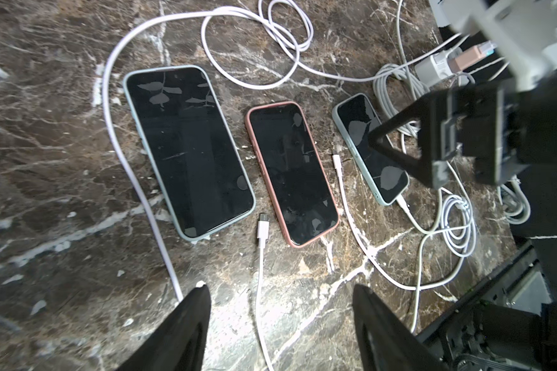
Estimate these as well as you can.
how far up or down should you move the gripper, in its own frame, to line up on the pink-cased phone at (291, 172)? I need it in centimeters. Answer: 2.0 centimeters down
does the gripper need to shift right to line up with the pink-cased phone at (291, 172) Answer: Yes
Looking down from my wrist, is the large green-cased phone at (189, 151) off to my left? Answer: Yes
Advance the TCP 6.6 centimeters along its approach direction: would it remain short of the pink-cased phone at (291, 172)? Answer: Yes
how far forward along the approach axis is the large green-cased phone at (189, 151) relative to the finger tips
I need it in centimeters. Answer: Around 12.4 centimeters
